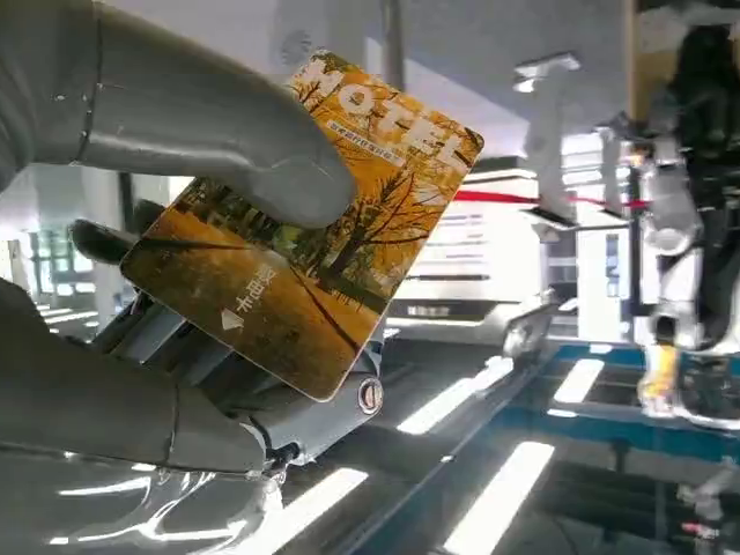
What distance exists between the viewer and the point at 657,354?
5.727ft

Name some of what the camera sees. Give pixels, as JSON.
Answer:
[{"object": "card", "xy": [320, 261]}]

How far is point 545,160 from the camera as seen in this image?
10.491ft

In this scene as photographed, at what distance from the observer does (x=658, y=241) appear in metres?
1.542

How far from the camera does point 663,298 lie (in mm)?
1567
